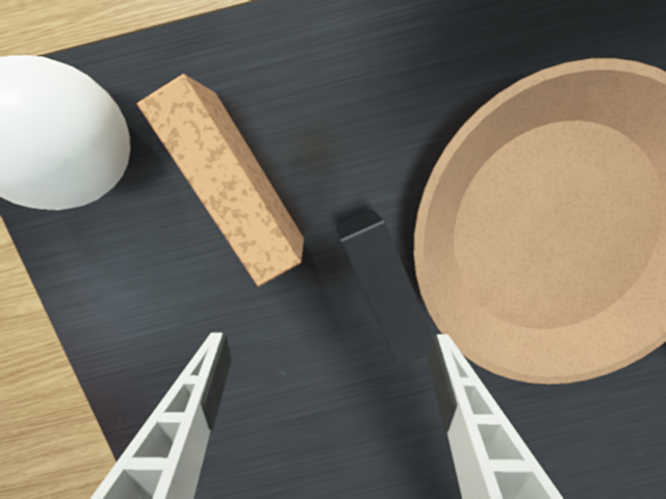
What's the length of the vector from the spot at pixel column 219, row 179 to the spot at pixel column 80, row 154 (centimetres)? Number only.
5.6
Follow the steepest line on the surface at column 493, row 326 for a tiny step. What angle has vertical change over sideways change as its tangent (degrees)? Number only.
36
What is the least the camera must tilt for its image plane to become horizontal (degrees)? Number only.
14
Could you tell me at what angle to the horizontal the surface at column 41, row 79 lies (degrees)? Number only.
50
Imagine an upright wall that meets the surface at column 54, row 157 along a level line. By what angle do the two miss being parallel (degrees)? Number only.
53
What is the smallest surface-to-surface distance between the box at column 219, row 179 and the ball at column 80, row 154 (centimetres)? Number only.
1.8
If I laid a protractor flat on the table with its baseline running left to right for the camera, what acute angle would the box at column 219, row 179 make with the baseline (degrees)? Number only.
60
